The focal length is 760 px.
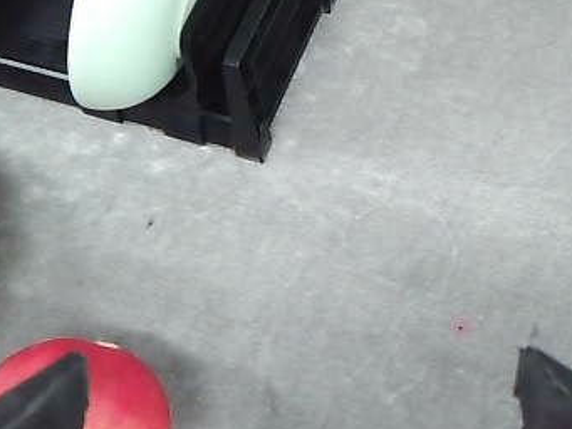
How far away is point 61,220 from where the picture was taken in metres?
0.390

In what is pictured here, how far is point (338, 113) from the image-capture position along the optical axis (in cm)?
40.3

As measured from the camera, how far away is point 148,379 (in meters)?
0.301

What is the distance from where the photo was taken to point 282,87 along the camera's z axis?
1.335 ft

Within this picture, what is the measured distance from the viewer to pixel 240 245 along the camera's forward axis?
37.2cm

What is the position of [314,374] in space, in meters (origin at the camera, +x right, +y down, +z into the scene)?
(0.013, 0.071, 0.338)

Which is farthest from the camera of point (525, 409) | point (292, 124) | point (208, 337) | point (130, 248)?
point (292, 124)

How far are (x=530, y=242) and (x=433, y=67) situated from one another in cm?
11.4

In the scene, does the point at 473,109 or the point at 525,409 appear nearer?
the point at 525,409

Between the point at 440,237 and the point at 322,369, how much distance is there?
3.35 inches

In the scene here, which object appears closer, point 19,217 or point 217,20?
point 217,20

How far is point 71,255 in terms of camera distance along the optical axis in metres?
0.380

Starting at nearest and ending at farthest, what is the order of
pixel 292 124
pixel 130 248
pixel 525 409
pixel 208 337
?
pixel 525 409, pixel 208 337, pixel 130 248, pixel 292 124

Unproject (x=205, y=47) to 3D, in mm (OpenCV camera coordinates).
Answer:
(-38, -79, 356)

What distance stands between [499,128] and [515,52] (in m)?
0.051

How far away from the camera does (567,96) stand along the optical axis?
0.392 meters

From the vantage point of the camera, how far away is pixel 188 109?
38.5 centimetres

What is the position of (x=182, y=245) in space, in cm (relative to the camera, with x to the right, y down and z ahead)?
(-5.1, 1.5, 37.6)

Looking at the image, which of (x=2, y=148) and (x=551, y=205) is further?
(x=2, y=148)

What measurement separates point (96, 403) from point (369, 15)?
267 mm

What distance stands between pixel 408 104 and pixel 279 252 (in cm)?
10.8

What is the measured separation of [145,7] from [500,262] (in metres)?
0.195

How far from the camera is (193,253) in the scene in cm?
37.3
